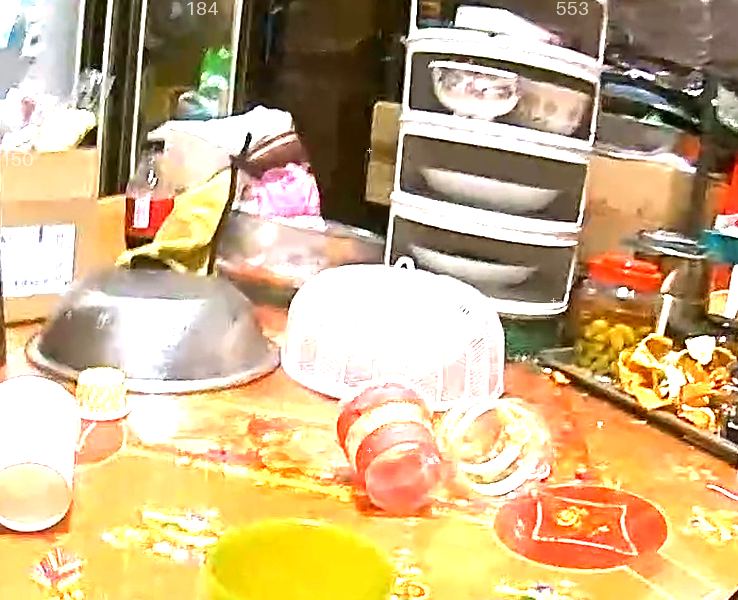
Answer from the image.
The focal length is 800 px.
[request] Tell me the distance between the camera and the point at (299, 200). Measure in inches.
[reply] Roughly 38.4 in
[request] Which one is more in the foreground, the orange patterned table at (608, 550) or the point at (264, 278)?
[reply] The orange patterned table at (608, 550)
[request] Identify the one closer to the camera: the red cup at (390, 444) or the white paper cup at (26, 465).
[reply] The white paper cup
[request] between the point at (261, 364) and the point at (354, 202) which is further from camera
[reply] The point at (354, 202)
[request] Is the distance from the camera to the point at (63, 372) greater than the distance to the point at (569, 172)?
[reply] No
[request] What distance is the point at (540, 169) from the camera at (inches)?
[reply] Roughly 35.2 in
